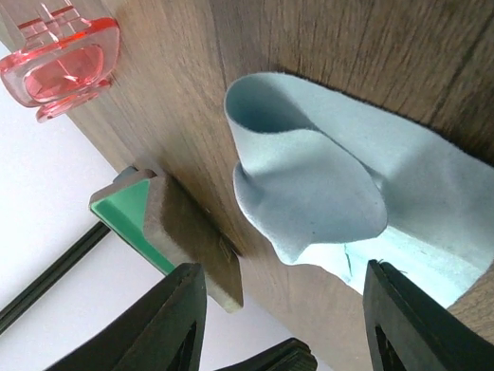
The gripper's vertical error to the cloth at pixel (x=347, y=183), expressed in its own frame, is 2.2 cm up.
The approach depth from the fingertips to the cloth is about 1.3 cm.
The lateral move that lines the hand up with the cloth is 1.6 cm to the right.
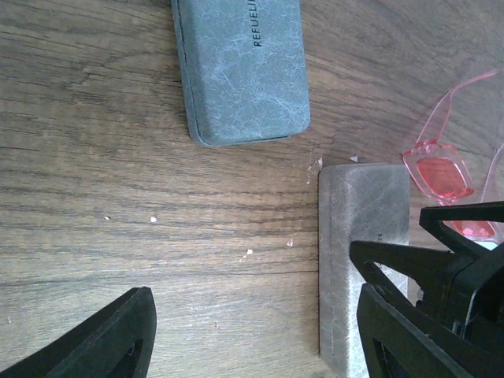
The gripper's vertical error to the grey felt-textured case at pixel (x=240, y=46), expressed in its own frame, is 7.3 cm up.
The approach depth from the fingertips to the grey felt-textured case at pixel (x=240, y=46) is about 10.3 cm.
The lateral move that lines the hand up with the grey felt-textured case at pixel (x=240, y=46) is 0.8 cm to the left.
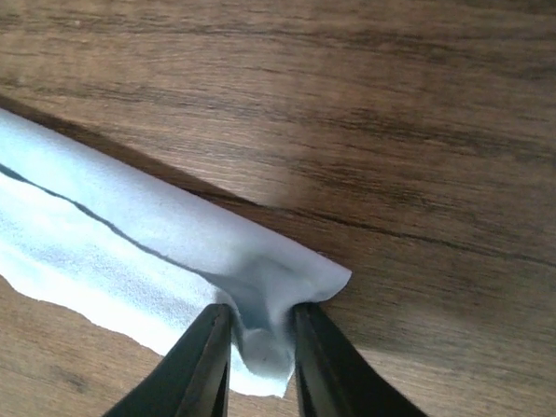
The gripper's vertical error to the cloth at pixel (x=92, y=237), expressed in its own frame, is 1.9 cm up.
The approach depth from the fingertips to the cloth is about 1.2 cm.
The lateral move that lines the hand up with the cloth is 4.6 cm to the left.
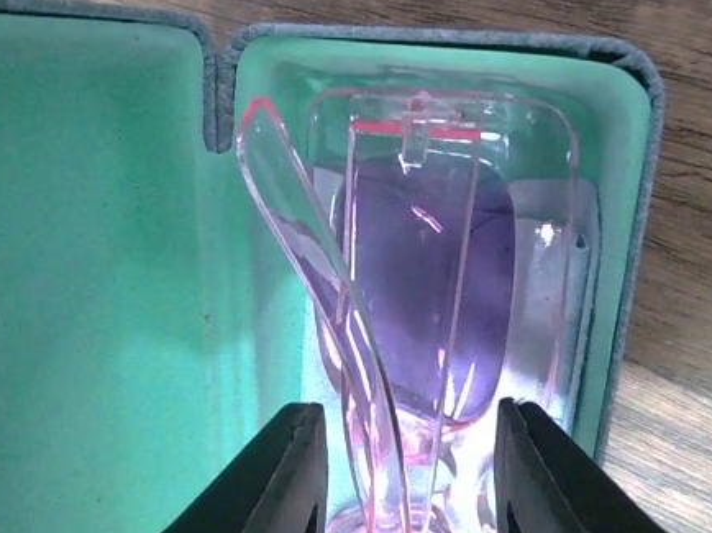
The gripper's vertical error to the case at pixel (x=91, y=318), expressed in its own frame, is 1.7 cm up.
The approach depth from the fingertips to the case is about 0.6 cm.
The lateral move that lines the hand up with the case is 4.7 cm to the left.
